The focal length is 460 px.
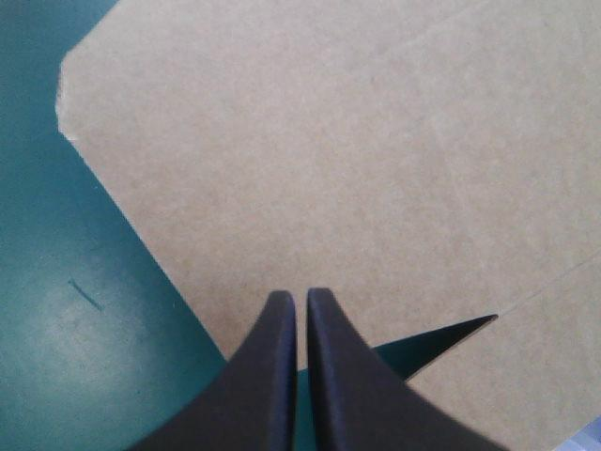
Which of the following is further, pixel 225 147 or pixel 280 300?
pixel 225 147

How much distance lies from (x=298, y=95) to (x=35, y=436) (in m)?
0.19

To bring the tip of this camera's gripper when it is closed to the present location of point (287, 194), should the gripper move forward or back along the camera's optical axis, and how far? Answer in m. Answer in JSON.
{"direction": "forward", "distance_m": 0.075}

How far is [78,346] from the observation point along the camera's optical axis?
0.681 feet

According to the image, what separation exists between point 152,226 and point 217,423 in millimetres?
137

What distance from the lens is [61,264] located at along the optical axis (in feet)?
0.67

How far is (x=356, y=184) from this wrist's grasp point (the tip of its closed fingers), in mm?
91

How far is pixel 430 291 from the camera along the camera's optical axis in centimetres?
20.6

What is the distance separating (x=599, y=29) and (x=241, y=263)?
18.7 centimetres

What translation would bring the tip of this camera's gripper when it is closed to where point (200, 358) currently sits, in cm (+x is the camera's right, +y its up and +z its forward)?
(-4.5, -4.0, 9.3)

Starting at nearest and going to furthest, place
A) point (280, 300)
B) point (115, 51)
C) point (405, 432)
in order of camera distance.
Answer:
point (405, 432) → point (280, 300) → point (115, 51)

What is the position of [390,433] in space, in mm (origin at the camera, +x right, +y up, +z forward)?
(12, -30, 60)

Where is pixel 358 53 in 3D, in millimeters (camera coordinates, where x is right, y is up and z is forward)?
(26, 62, 195)

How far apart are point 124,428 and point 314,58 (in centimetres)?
18.3

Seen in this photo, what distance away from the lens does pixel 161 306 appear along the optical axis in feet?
0.69

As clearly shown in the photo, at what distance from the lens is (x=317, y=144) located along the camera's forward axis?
195 mm

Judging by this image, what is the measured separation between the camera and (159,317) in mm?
210

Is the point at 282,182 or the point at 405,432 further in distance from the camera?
the point at 282,182

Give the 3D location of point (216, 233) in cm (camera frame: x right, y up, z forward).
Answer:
(-3.3, -1.3, 19.3)

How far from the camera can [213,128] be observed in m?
0.19

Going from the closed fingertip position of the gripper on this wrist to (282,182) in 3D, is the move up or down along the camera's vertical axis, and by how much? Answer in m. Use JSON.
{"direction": "up", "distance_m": 0.040}

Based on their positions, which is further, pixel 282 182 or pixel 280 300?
pixel 282 182

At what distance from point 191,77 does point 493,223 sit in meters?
0.14

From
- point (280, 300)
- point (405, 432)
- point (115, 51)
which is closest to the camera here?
point (405, 432)

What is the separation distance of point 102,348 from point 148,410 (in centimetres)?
3.5

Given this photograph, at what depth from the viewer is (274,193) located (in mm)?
194

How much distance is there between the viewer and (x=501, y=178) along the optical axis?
0.21 m
